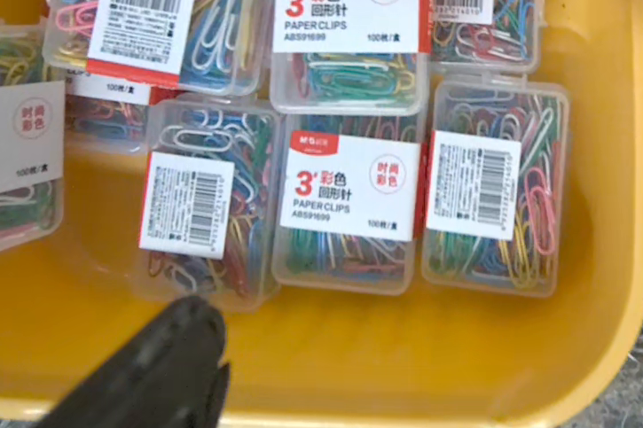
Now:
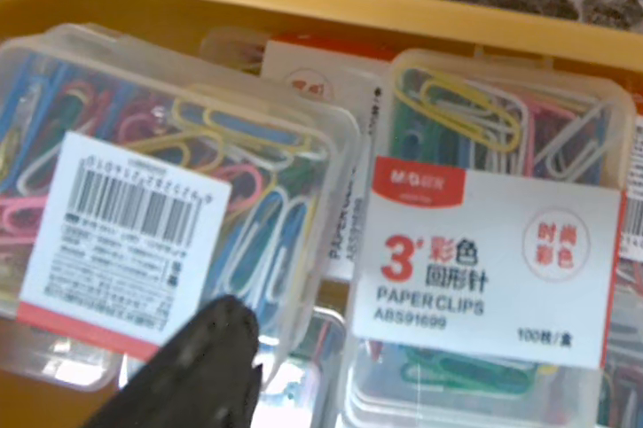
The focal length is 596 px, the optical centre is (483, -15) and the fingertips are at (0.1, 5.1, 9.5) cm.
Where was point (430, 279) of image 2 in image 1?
[314, 12]
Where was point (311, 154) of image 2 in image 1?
out of view
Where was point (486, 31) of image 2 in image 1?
out of view
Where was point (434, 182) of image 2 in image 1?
out of view
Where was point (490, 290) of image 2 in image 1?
[349, 14]
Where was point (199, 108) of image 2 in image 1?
out of view
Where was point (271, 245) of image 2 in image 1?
[226, 15]
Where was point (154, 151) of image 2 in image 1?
out of view
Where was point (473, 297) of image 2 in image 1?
[339, 19]
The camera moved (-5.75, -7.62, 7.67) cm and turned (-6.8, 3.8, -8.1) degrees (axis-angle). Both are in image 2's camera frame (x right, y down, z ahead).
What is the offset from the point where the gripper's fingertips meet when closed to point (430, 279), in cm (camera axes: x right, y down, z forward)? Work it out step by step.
Same point in image 1: (314, 12)
Lens distortion: small
Corrected for the turn = (314, 12) rotated by (6.8, -3.8, 8.1) degrees = (273, -86)
Parallax in y = -86 - 279 = -365 px
Pixels from centre = -86 - (-15) = -71 px
Depth = (focal length × move down - pixels from centre × move ahead) / parallax = (596 × (-7.62) - (-71) × 7.67) / (-365) = (-4541.52 - (-544.57)) / (-365) = -3996.95 / (-365) = 11.0 cm
Right of the camera ≈ -1.0 cm
Down from the camera ≈ 5.1 cm
Offset = (right, down, depth) - fingertips = (-1.0, 5.1, 11.0) - (0.1, 5.1, 9.5) = (-1.1, 0.0, 1.5) cm
Would closing now pinch that exact spot? maybe
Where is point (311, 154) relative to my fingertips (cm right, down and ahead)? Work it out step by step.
Same point in image 1: out of view, so can't triangulate
Depth ≈ 12.1 cm
Right of the camera ≈ -3.5 cm
Down from the camera ≈ 3.2 cm
Offset = (right, down, depth) - fingertips = (-3.5, 3.2, 12.1) - (0.1, 5.1, 9.5) = (-3.6, -1.9, 2.6) cm
Would closing now pinch that exact spot? no
